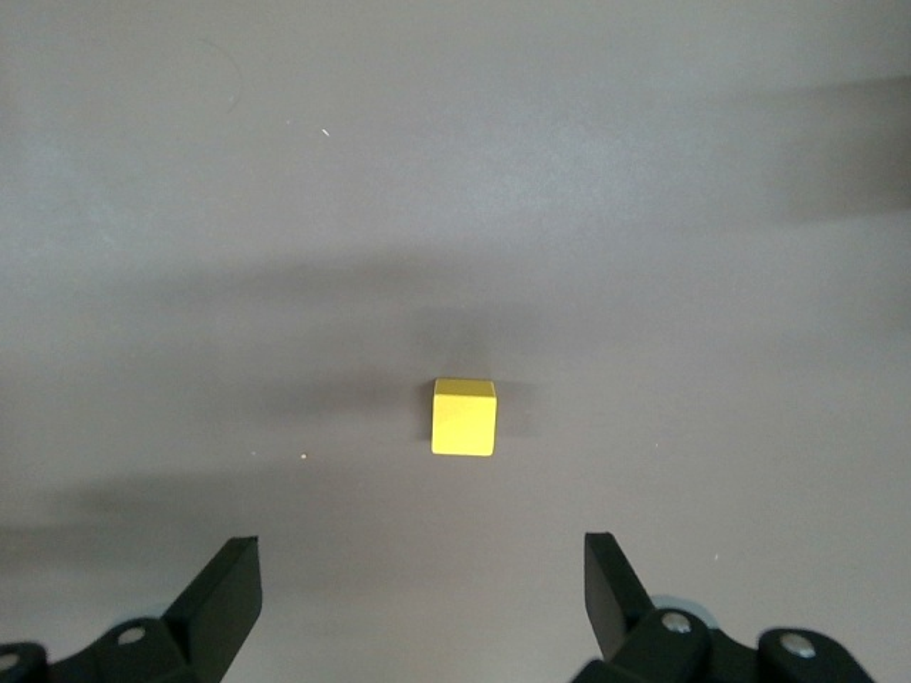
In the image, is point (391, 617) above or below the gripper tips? below
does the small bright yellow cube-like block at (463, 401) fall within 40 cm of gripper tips yes
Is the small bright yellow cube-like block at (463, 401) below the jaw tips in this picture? no
